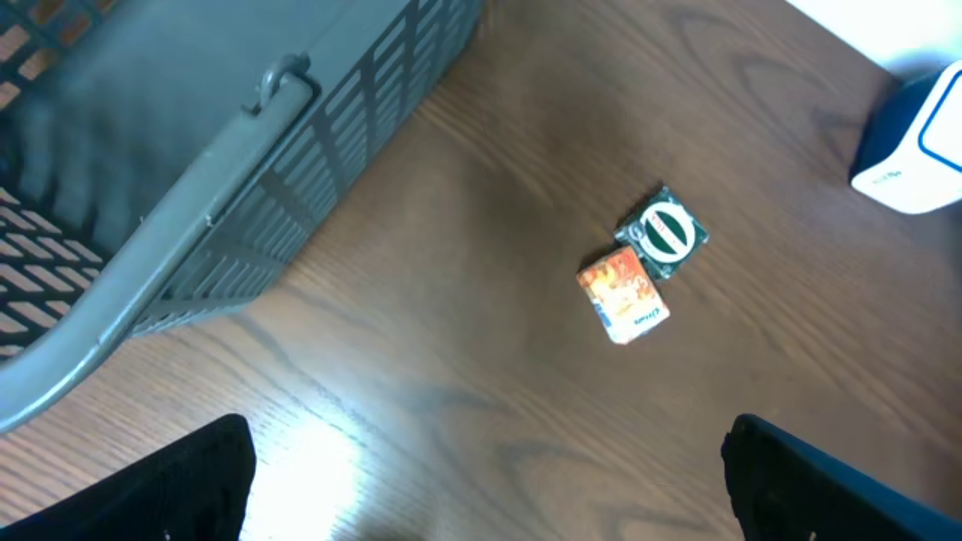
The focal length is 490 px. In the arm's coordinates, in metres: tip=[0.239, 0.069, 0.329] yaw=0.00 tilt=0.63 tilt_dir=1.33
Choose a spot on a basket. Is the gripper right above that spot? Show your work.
Basket: pixel (145, 238)
Going straight down, the gripper lands at: (414, 366)
Error right in the picture ≈ -0.100 m
Error up in the picture ≈ 0.053 m
Picture right, in the arm's axes = (cos(yaw), sin(yaw)) = (cos(0.00), sin(0.00)) = (1.000, 0.000)
Picture up, in the arm's axes = (-sin(yaw), cos(yaw)) = (0.000, 1.000)
Move = error right * picture right + error up * picture up = -0.100 * (1.000, 0.000) + 0.053 * (0.000, 1.000) = (-0.100, 0.053) m
Target = tip + move = (0.239, 0.069) + (-0.100, 0.053) = (0.139, 0.122) m
Length of the move = sqrt((-0.100)^2 + 0.053^2) = 0.113 m
Lined up (within 0.02 m)? 0.113 >= 0.02, so no
